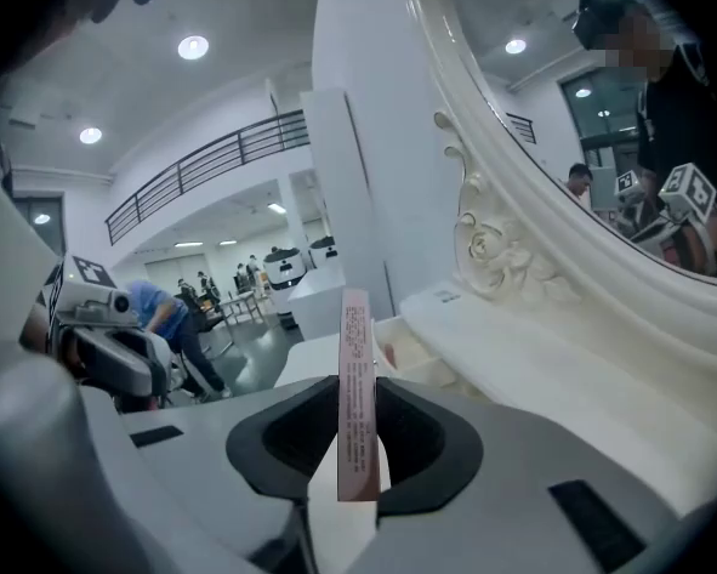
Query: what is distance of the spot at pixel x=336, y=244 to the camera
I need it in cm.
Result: 99 cm.
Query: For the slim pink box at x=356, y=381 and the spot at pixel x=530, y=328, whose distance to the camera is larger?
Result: The spot at pixel x=530, y=328.
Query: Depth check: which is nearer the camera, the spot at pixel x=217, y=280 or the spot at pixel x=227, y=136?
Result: The spot at pixel x=227, y=136.
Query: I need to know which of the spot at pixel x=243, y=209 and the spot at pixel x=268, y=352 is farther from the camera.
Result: The spot at pixel x=243, y=209.
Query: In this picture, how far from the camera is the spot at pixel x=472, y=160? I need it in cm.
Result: 21 cm.
